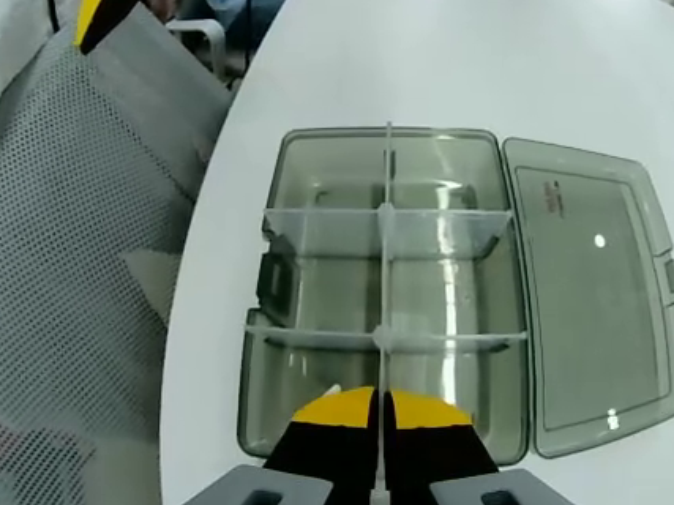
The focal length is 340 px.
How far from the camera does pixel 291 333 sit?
0.459 ft

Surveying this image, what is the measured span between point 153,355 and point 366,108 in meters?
0.24

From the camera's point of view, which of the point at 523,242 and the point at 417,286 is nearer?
the point at 523,242

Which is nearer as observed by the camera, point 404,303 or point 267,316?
point 267,316

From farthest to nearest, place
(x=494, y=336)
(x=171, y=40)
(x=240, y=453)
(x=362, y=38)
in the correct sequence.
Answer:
1. (x=362, y=38)
2. (x=171, y=40)
3. (x=240, y=453)
4. (x=494, y=336)

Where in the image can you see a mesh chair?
(51,251)

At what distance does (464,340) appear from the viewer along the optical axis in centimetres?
11.7

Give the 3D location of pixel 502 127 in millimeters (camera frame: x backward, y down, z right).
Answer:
(-210, -92, 119)

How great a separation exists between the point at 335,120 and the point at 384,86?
0.176ft

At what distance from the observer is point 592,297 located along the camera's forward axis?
0.438 ft

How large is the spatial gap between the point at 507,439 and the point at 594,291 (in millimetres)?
91

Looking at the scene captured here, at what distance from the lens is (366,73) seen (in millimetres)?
252

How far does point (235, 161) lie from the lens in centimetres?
23.2

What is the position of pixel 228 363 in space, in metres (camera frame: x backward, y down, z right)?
(-0.175, 0.062, -0.063)

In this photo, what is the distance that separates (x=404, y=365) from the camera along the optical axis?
0.523ft

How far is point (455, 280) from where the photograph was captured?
0.567ft

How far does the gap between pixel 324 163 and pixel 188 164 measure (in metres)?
0.13

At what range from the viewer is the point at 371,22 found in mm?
289
